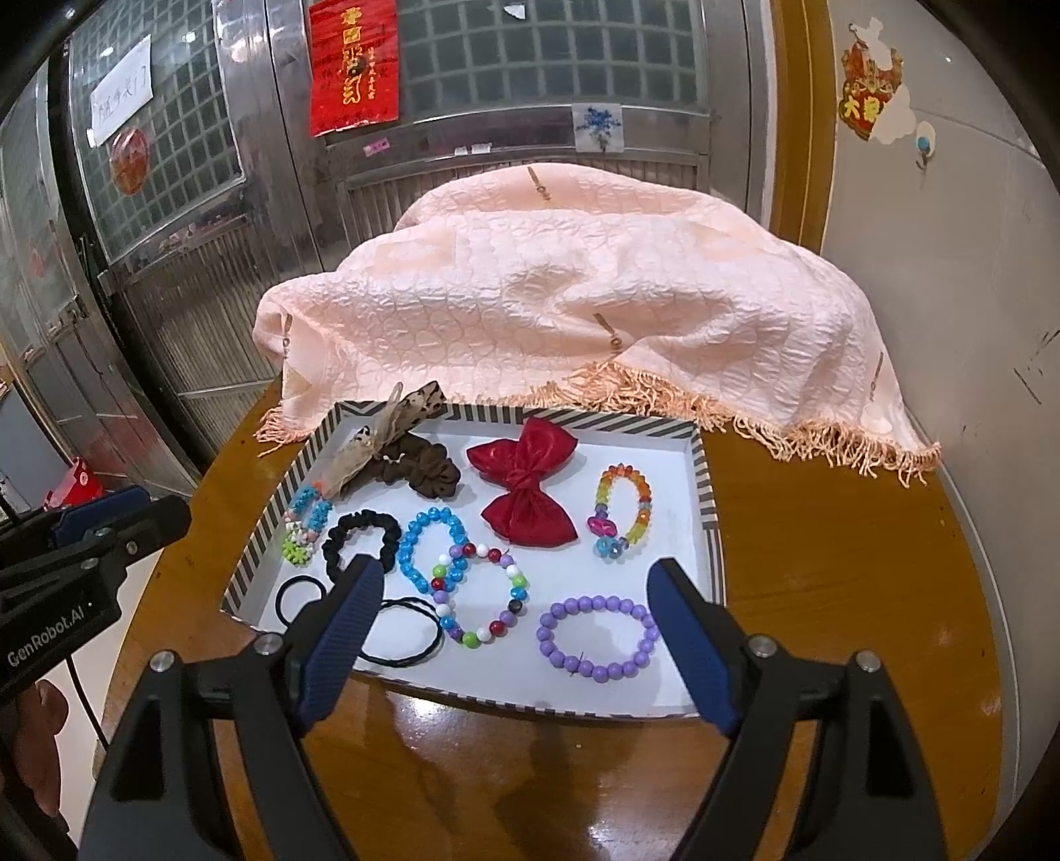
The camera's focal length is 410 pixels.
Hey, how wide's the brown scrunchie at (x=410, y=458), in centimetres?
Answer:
Looks like 3.7 centimetres.
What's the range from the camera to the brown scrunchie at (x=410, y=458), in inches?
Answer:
Maybe 12.3 inches.
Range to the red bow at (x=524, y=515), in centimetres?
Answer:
Around 28.4 centimetres.
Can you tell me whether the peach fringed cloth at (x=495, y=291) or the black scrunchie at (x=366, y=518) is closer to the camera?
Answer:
Pretty sure it's the black scrunchie.
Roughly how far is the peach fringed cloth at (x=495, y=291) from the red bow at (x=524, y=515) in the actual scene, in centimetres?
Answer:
I get 21.9 centimetres.
